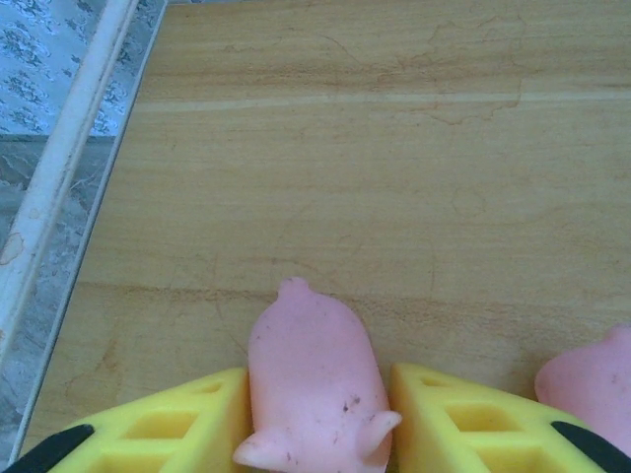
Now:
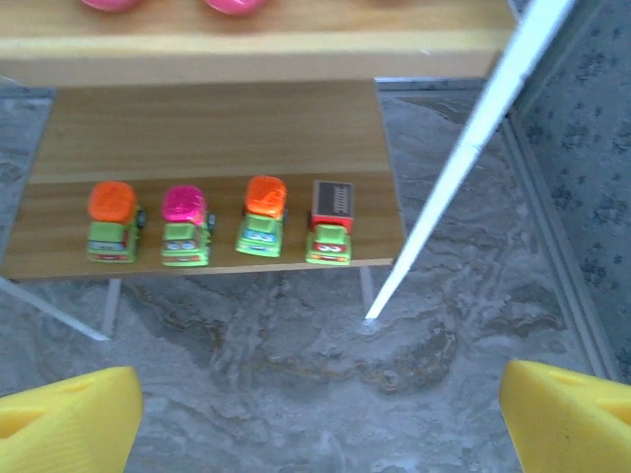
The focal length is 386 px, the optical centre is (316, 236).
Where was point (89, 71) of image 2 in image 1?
out of view
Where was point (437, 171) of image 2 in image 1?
out of view
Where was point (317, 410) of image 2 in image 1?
out of view
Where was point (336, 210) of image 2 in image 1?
out of view
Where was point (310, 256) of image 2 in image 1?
out of view
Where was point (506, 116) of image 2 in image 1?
out of view
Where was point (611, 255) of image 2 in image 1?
out of view
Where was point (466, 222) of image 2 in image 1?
out of view
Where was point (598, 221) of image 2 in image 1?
out of view
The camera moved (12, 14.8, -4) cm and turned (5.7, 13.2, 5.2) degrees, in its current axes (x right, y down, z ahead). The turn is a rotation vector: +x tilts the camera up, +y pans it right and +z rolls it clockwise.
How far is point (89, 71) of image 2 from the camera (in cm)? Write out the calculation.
Same point in image 1: out of view, so can't triangulate
Estimated depth: about 12.3 cm
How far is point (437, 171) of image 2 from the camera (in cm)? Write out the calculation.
Same point in image 1: out of view, so can't triangulate
Estimated depth: about 52.0 cm
